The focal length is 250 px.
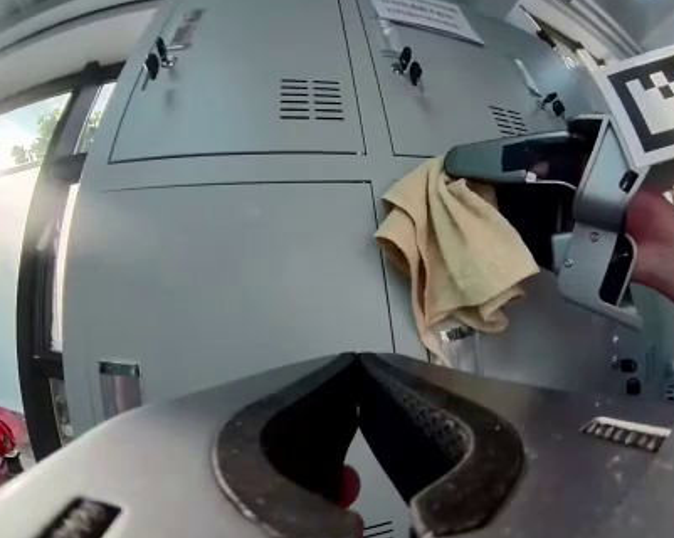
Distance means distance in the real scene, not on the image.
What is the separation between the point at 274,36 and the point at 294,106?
5.25 inches

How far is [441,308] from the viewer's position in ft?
0.649

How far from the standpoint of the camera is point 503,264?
150 millimetres

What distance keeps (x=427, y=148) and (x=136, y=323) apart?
32.2 centimetres

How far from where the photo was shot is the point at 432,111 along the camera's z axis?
0.847 feet

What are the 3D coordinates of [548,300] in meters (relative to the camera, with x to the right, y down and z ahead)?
(0.244, 0.044, 0.243)

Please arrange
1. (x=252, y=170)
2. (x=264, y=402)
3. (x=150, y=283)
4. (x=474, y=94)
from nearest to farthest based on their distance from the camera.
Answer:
(x=264, y=402), (x=150, y=283), (x=252, y=170), (x=474, y=94)

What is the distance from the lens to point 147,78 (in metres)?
0.204

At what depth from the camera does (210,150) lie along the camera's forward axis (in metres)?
0.207

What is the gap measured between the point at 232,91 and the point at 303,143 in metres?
0.103

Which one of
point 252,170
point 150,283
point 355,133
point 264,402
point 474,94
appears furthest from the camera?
point 474,94

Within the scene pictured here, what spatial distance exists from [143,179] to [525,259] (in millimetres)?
315

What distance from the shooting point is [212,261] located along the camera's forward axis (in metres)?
0.195

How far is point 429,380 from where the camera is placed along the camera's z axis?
0.083 m

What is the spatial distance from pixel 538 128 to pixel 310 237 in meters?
0.402

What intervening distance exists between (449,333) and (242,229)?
202mm

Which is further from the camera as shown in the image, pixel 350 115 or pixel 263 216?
pixel 350 115

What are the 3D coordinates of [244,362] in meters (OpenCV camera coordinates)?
(-0.070, 0.072, 0.188)

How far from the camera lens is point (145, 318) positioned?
0.179 metres

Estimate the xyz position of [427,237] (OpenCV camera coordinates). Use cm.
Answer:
(7.4, -2.4, 19.7)

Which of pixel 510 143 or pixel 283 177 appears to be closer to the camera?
pixel 510 143

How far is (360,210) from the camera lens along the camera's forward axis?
0.727 feet

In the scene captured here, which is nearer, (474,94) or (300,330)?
(300,330)
